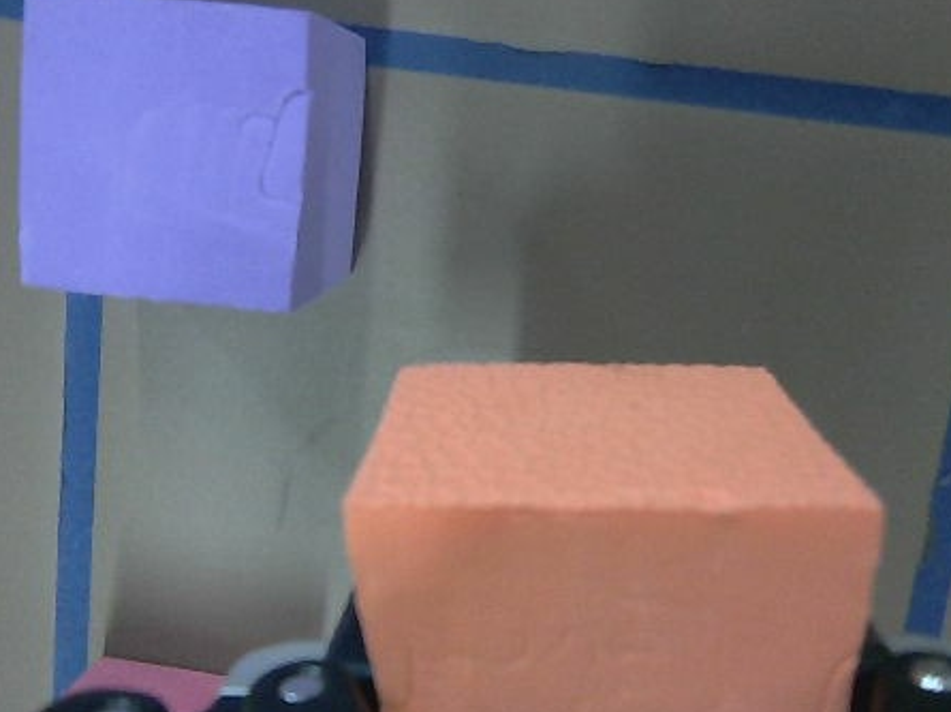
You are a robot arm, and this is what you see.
- The purple block at (191, 127) less wide than 4 cm? Write 1 for yes and 0 for no.
- 0
- From the camera, how far is the purple block at (191, 127)?
- 20.4 cm
- What distance separates the orange block at (614, 565) from the camera?
- 10.7 cm
